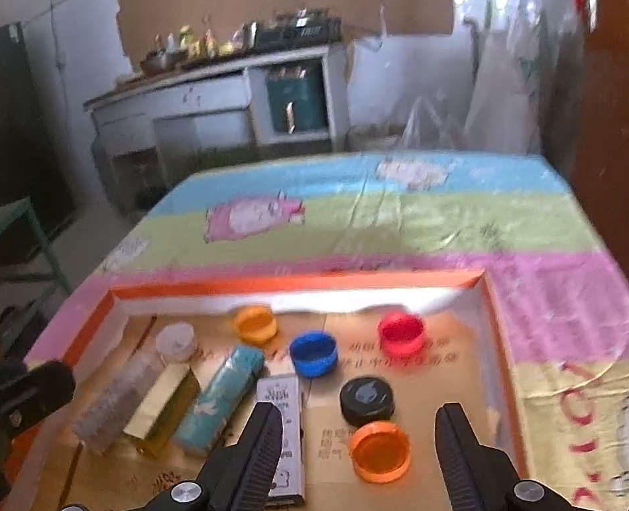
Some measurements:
Let me check the distance from the spot at (73, 228) to the spot at (587, 467).
1. 9 ft
2. 6 ft
3. 14 ft
Answer: 1
How far back from the lens is the spot at (83, 32)?
1. 22 ft
2. 41 ft
3. 7 ft
4. 12 ft
Answer: 3
Camera distance of the spot at (73, 228)?
1. 17 ft
2. 8 ft
3. 4 ft
Answer: 2
Tell me the distance from the viewpoint to the spot at (482, 3).
1. 1 ft
2. 5 ft
3. 3 ft
Answer: 2
What depth does the camera see the spot at (260, 11) at?
1. 6 ft
2. 22 ft
3. 3 ft
4. 12 ft
Answer: 1
Work out whether the spot at (587, 467) or the spot at (477, 342) is the more distant one.
1. the spot at (477, 342)
2. the spot at (587, 467)
Answer: 1
Distance, the spot at (482, 3) to the spot at (83, 32)?
1. 11 ft
2. 7 ft
Answer: 2
